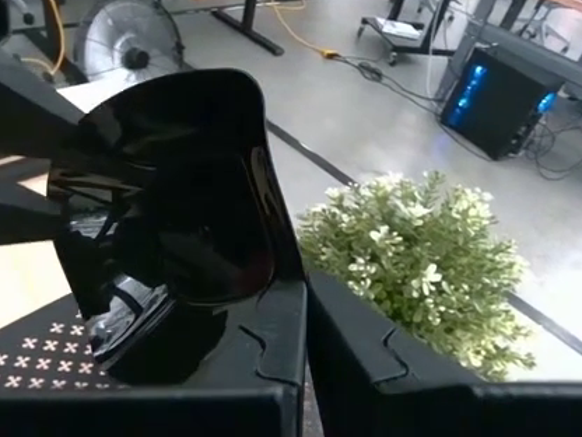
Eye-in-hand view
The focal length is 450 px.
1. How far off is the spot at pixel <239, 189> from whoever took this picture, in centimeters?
12.9 centimeters
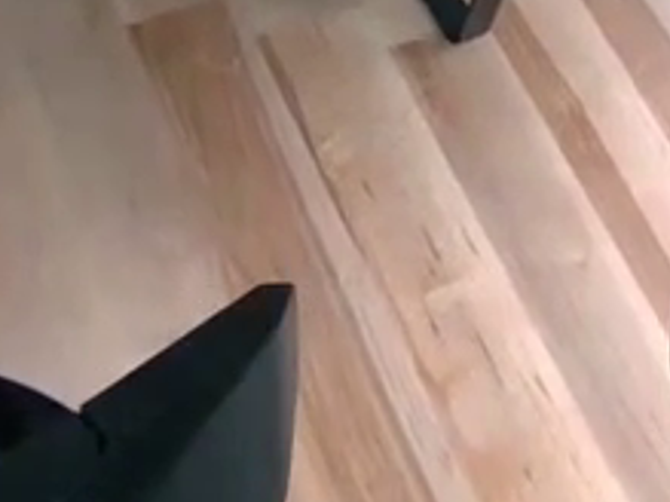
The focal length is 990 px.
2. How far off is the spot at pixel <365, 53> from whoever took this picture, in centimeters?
38.1 centimeters
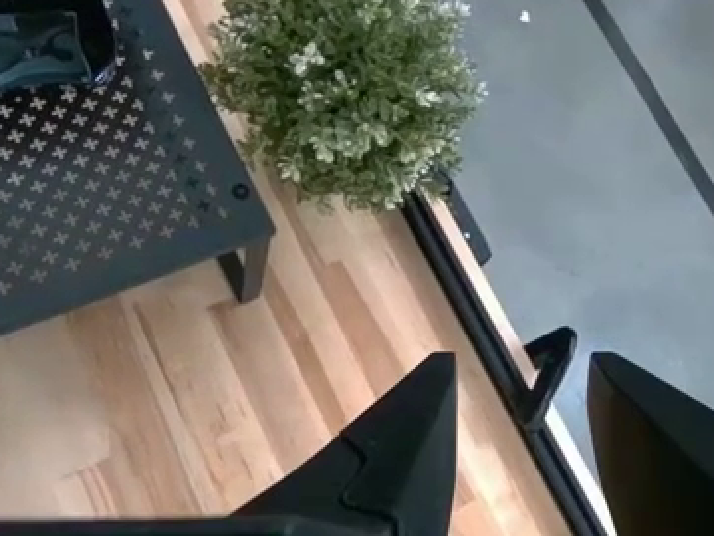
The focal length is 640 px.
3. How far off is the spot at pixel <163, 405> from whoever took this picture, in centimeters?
49.3 centimeters
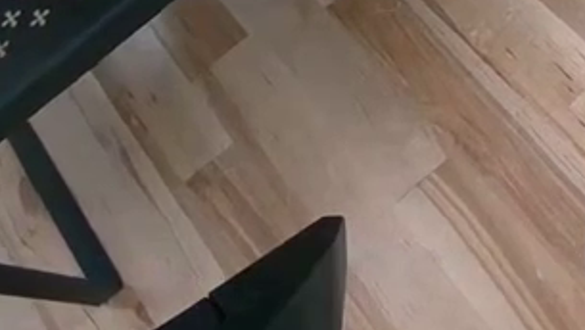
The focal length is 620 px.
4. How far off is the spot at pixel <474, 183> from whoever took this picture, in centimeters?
30.4 centimeters
